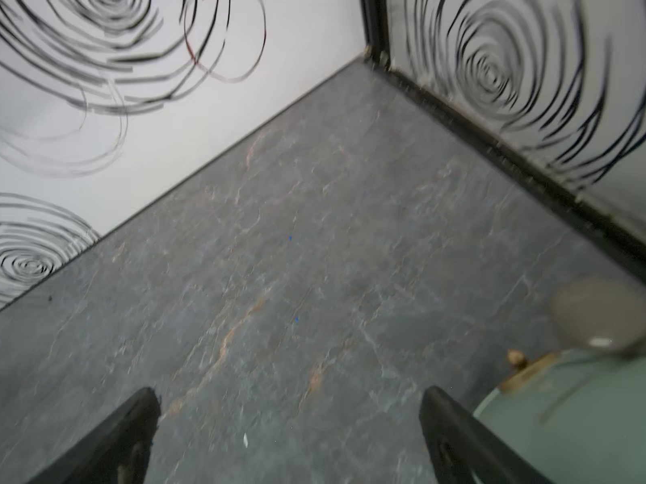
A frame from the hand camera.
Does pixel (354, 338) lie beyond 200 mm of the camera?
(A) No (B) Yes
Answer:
B
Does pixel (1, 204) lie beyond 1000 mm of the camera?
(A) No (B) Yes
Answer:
A
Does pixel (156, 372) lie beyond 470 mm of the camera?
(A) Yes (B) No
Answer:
B
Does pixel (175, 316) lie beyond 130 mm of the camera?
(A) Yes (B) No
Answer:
A
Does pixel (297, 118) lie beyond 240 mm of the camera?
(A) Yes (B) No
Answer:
A
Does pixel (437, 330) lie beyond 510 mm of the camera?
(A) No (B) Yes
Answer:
A
